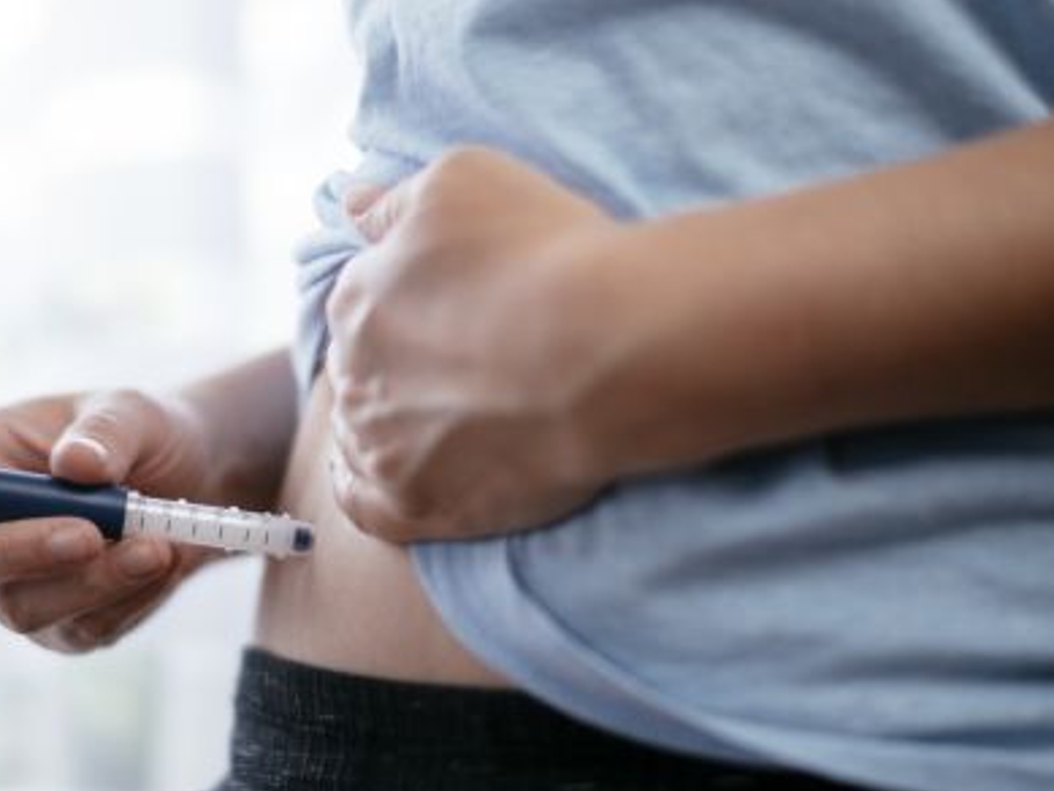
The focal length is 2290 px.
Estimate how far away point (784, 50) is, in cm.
56.8
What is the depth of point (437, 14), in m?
0.606
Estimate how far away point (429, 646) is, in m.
0.590
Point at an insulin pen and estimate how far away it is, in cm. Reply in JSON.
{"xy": [50, 499], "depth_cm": 65.6}
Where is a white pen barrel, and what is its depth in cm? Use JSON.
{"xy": [215, 526], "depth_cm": 65.5}
